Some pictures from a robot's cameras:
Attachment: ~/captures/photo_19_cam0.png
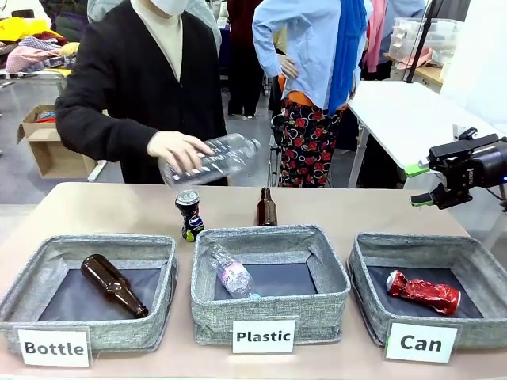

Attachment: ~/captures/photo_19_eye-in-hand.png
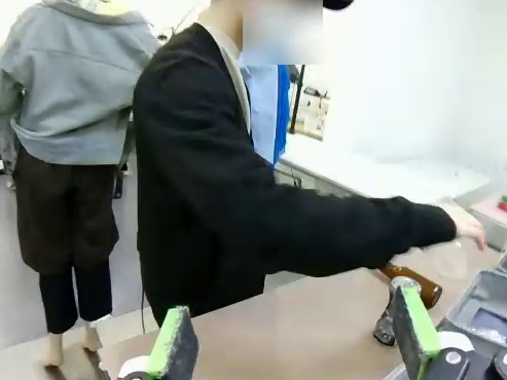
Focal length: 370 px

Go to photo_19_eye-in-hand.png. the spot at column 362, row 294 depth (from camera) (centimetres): 78.0
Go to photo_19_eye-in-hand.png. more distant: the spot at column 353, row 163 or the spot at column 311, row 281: spot at column 353, row 163
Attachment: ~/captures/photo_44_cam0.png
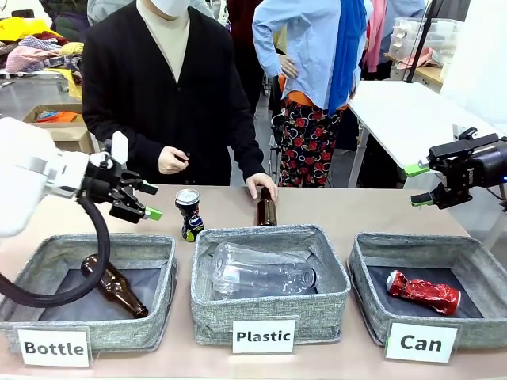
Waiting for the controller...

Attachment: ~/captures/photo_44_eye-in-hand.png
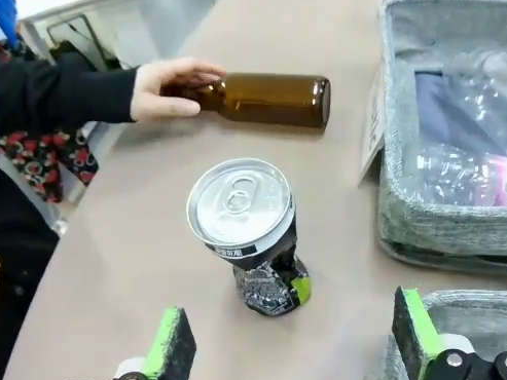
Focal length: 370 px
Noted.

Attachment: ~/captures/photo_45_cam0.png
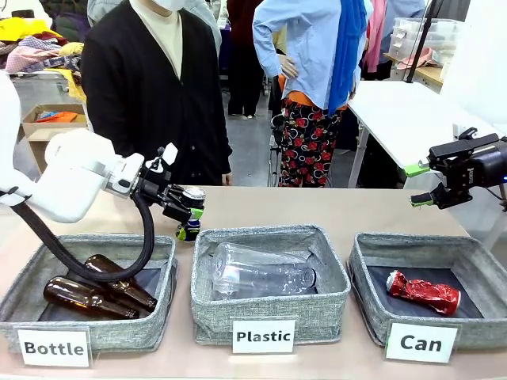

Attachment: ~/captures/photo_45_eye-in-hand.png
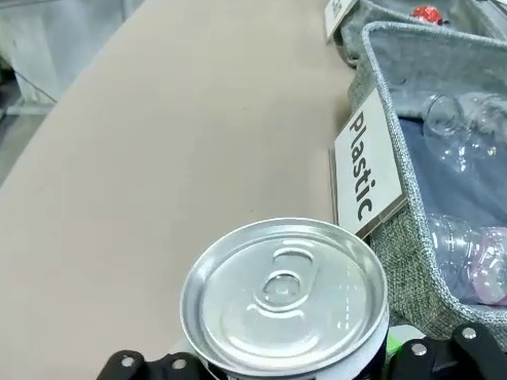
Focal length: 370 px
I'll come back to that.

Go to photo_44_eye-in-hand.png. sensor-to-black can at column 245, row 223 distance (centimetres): 17.9
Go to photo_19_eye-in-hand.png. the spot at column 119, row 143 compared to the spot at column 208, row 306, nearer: spot at column 208, row 306
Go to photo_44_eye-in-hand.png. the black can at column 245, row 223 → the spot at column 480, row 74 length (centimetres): 36.3
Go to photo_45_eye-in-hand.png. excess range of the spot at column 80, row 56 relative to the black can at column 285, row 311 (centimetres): 155.7
